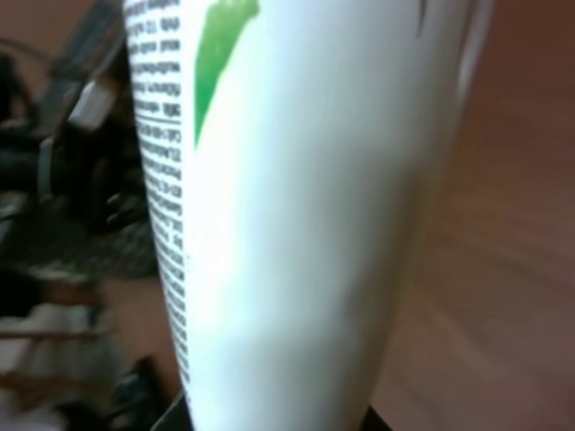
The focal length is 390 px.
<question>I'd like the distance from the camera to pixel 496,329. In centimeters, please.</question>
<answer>35.6 centimeters.</answer>
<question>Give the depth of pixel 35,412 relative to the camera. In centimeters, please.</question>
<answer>41.9 centimeters.</answer>
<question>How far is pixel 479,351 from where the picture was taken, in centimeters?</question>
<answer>35.8 centimeters.</answer>
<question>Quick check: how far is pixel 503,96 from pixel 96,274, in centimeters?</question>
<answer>65.3 centimeters.</answer>
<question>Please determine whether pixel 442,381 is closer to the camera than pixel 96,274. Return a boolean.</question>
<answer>True</answer>
